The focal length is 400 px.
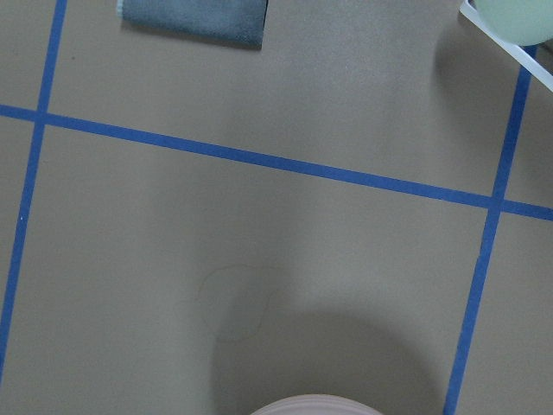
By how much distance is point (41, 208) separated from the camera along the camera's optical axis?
1.176 ft

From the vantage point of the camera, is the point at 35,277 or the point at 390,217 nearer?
the point at 390,217

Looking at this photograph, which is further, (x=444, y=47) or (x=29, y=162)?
(x=29, y=162)

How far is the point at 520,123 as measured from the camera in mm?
320

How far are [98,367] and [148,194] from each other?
163 millimetres

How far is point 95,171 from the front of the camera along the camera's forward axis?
1.158ft

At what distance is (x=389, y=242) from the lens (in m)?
0.333

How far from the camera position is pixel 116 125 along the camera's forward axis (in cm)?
35.0

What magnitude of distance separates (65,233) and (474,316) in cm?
35.9

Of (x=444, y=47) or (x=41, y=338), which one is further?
(x=41, y=338)

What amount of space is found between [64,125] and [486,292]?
0.389 m

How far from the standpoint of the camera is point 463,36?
0.322 metres

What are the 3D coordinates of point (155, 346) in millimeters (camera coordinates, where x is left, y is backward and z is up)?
(108, -353, -124)

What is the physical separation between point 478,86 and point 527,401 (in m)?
0.261

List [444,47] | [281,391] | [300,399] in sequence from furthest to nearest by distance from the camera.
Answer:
1. [281,391]
2. [444,47]
3. [300,399]

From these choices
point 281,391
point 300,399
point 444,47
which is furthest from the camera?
point 281,391

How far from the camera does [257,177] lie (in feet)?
1.118

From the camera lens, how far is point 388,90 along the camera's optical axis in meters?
0.328

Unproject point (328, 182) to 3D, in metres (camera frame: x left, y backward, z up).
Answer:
(-0.043, -0.336, 0.020)

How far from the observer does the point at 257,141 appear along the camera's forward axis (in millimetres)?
340

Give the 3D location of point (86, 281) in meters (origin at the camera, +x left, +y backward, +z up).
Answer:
(0.170, -0.357, -0.067)

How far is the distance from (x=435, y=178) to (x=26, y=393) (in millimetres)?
413

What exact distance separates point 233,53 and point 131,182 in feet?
0.467
